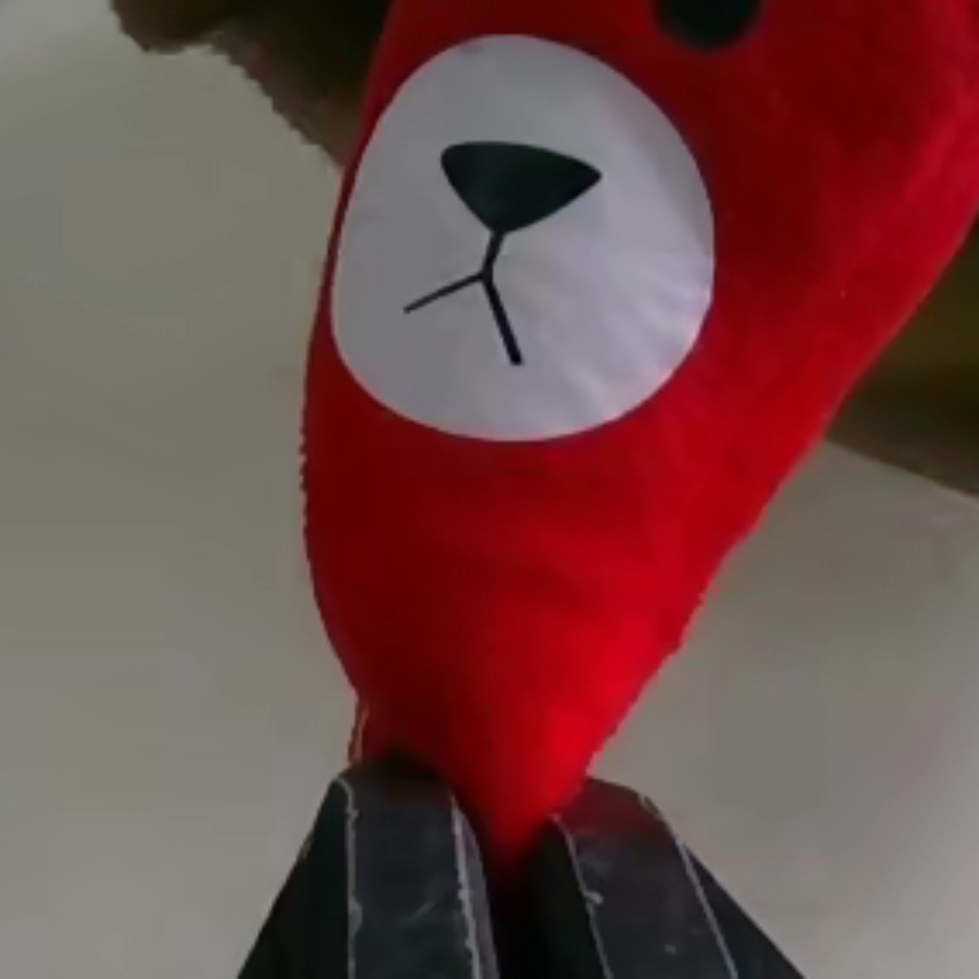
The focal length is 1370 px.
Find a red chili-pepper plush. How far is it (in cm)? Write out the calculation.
Location: (660, 329)
Edges: (366, 133), (870, 357)
Apparent size = √((870 − 366)² + (357 − 133)²) = 552 px
Physical size ≈ 3.6 cm
Depth = focal length × physical size ÷ apparent size = 1370 × 3.6 ÷ 552 = 8.9 cm
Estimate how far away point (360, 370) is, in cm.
8.9
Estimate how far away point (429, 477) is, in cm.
8.6
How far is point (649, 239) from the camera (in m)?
0.084
